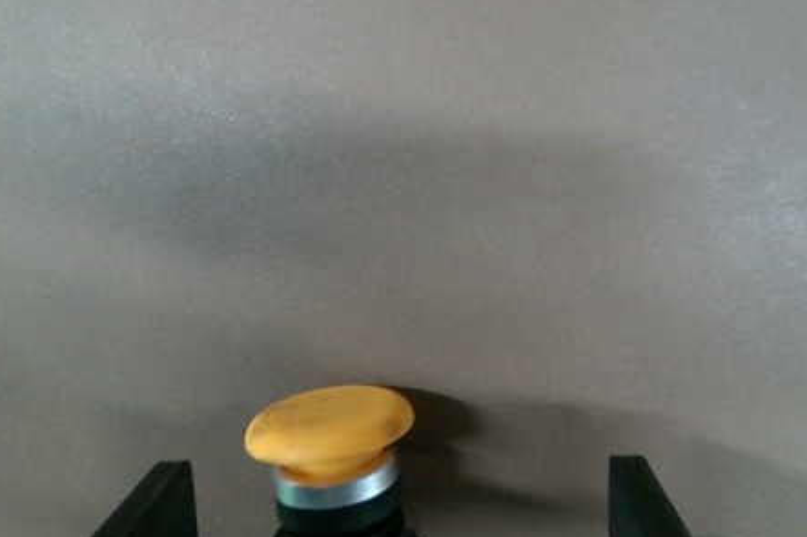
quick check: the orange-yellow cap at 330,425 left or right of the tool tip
left
